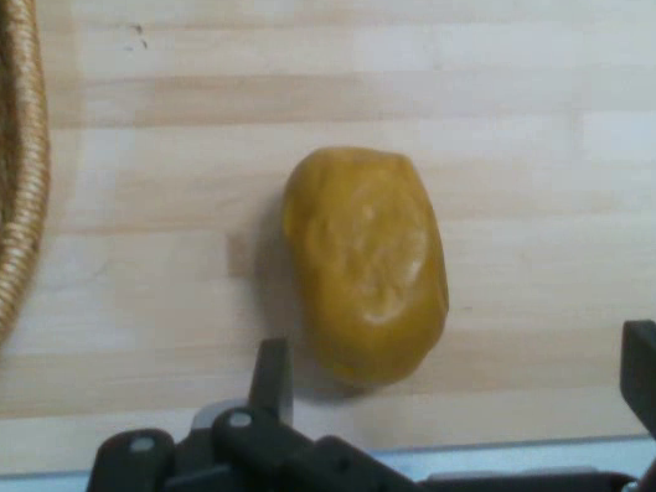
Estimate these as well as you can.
* **range to the cutting board seen at (413, 81) (cm):** 34
* **the spot at pixel (491, 35) observed depth (cm):** 35
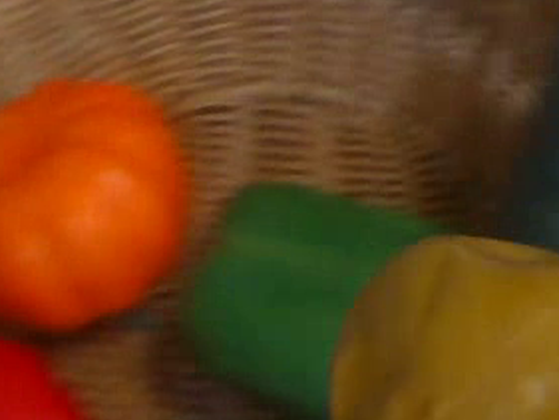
* **range to the spot at pixel (168, 102) (cm):** 41
* **the spot at pixel (12, 78) observed depth (cm):** 40
